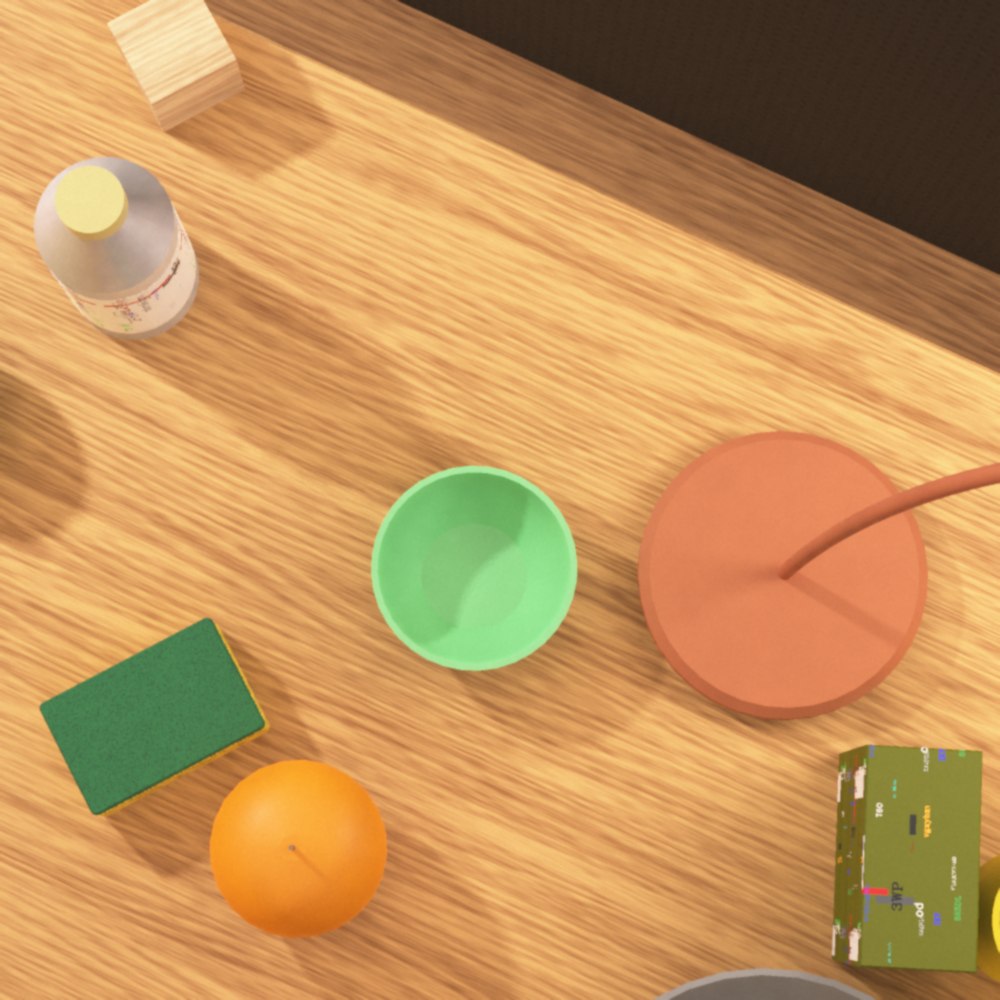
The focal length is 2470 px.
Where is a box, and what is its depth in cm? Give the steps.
Position in the image: (908, 858)
Edges: (904, 968), (911, 747)
Size in the image = √((911 − 904)² + (968 − 747)²) = 221 px
Physical size ≈ 9.6 cm
Distance = focal length × physical size / size in the image = 2470 × 9.6 / 221 = 107.3 cm
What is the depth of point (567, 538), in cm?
115.1
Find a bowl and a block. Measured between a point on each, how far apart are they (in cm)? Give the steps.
Bowl: at (474, 568), depth ≈ 118.3 cm
Block: at (177, 58), depth ≈ 117.6 cm
Gap in the image plane ≈ 28.1 cm
Depth gap = 118.3 − 117.6 = 0.7 cm
Straight-line distance = √(gap in the image plane² + depth gap²) = √(28.1² + 0.7²) = 28.1 cm
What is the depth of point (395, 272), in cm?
120.8
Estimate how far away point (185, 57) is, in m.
1.176
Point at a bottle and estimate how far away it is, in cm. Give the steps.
Position in the image: (117, 247)
Edges: (56, 279), (178, 218)
Size in the image = √((178 − 56)² + (279 − 218)²) = 136 px
Physical size ≈ 6.1 cm
Distance = focal length × physical size / size in the image = 2470 × 6.1 / 136 = 110.8 cm
